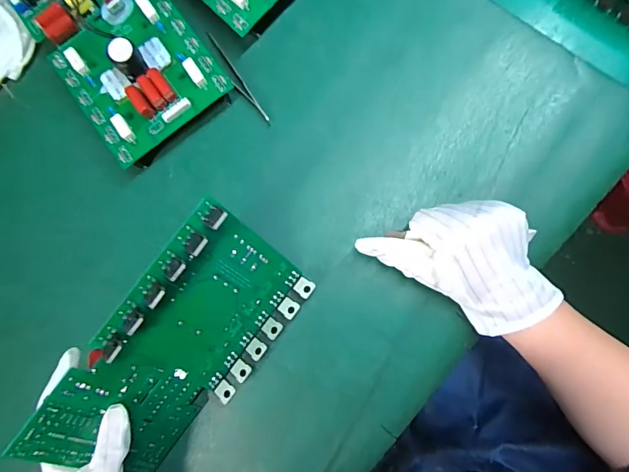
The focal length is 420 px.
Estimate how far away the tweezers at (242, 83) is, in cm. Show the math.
Edge pixels: (207, 33), (268, 124)
Real size parallel to the image plane: about 10.5 cm
Apparent size = sqrt((268 - 207)^2 + (124 - 33)^2) = 110 px
Distance = focal length * real size / apparent size = 420 * 10.5 / 110 = 40.1 cm
